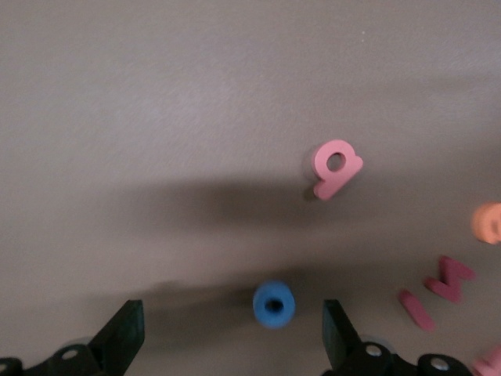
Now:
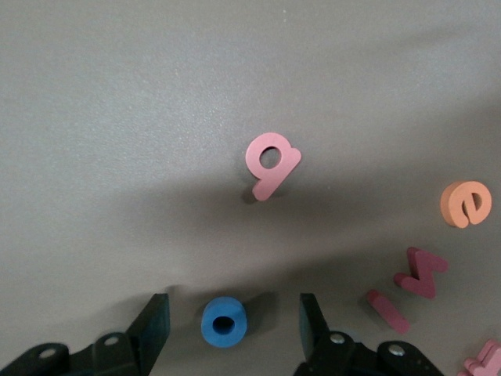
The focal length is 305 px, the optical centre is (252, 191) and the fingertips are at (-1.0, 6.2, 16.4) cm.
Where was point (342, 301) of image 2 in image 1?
[374, 297]
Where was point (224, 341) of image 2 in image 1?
[274, 321]
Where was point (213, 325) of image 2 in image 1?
[264, 306]
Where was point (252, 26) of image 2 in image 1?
[332, 41]
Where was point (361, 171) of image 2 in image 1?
[409, 184]
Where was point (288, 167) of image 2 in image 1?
[350, 172]
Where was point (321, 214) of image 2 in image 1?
[370, 217]
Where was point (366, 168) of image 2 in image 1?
[414, 181]
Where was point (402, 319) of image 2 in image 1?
[429, 319]
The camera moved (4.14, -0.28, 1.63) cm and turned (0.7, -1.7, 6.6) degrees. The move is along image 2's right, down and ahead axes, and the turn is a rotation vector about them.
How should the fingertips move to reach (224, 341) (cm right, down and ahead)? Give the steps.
Same point in image 1: (274, 321)
Lens distortion: small
Corrected for the turn = (274, 321) rotated by (-0.7, 1.7, -6.6) degrees = (298, 322)
Disparity in x = 298 - 224 = 74 px
Pixels from centre = 298 - 252 = 46 px
Depth = (focal length * move right - pixels from centre * move ahead) / disparity = (305 * 4.14 - 46 * 1.63) / 74 = (1262.7 - 74.98) / 74 = 1187.72 / 74 = 16.1 cm
Right of the camera = (x - centre x) * depth / focal length = (224 - 252) * 16.1 / 305 = -1.5 cm
Down from the camera = (y - centre y) * depth / focal length = (341 - 191) * 16.1 / 305 = 7.9 cm
Offset = (right, down, depth) - fingertips = (-1.5, 7.9, 16.1) - (-1.0, 6.2, 16.4) = (-0.5, 1.7, -0.3) cm
Would closing now pinch that exact spot? maybe
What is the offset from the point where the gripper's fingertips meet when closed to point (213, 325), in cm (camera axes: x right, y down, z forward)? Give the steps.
Same point in image 1: (264, 306)
Lens distortion: small
Corrected for the turn = (264, 306) rotated by (-0.7, 1.7, -6.6) degrees = (287, 308)
Disparity in x = 287 - 213 = 74 px
Pixels from centre = 287 - 252 = 35 px
Depth = (focal length * move right - pixels from centre * move ahead) / disparity = (305 * 4.14 - 35 * 1.63) / 74 = (1262.7 - 57.05) / 74 = 1205.65 / 74 = 16.3 cm
Right of the camera = (x - centre x) * depth / focal length = (213 - 252) * 16.3 / 305 = -2.1 cm
Down from the camera = (y - centre y) * depth / focal length = (325 - 191) * 16.3 / 305 = 7.2 cm
Offset = (right, down, depth) - fingertips = (-2.1, 7.2, 16.3) - (-1.0, 6.2, 16.4) = (-1.1, 1.0, -0.1) cm
Would closing now pinch that exact spot? yes
